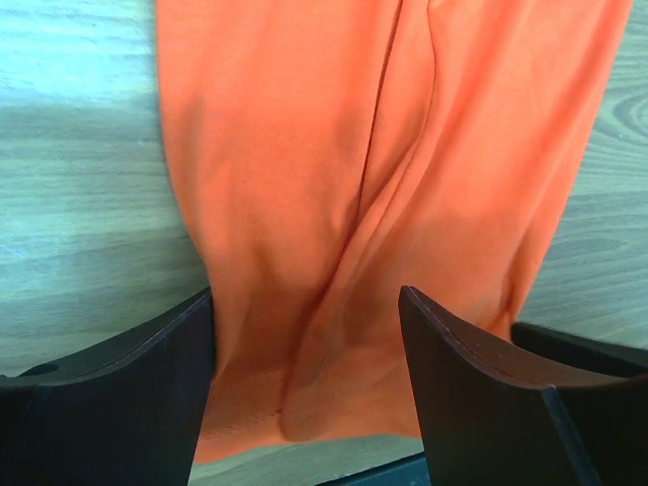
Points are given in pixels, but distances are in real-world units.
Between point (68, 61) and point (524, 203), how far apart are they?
18.9cm

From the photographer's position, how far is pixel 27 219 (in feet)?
0.403

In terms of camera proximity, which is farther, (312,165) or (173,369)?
(312,165)

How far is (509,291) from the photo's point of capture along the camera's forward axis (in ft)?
0.681

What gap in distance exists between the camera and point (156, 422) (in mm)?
94

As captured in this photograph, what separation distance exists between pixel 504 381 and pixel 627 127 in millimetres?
218

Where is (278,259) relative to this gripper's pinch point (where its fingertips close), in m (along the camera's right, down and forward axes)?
(-0.012, -0.014, 0.000)

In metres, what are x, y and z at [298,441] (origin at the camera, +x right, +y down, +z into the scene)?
(-0.013, 0.087, 0.176)

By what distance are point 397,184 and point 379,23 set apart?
0.059 m

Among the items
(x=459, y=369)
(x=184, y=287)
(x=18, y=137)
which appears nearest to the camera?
(x=459, y=369)

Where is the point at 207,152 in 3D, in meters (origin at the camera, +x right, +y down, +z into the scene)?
(-0.039, -0.031, 0.129)

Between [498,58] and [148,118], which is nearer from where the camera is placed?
[148,118]

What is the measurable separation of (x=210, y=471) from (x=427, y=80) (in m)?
0.190

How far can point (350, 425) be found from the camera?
187 mm

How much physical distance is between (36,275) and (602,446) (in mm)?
152

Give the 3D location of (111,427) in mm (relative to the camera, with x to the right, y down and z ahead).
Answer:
(-41, 34, 74)

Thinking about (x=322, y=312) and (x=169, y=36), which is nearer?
(x=169, y=36)

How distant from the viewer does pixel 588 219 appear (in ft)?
0.730

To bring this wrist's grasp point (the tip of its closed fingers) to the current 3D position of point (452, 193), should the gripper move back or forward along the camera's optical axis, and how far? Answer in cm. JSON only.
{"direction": "forward", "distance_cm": 2.6}

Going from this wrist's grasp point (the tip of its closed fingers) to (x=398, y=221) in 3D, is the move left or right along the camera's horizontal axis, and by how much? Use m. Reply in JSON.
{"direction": "right", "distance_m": 0.036}

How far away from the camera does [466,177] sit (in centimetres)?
17.6

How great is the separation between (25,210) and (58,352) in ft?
0.166

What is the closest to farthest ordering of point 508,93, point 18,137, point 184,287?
point 18,137
point 184,287
point 508,93

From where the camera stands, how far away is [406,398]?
19.3cm

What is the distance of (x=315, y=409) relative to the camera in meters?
0.175

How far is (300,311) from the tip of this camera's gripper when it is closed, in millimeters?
14

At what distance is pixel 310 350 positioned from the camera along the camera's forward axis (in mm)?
164
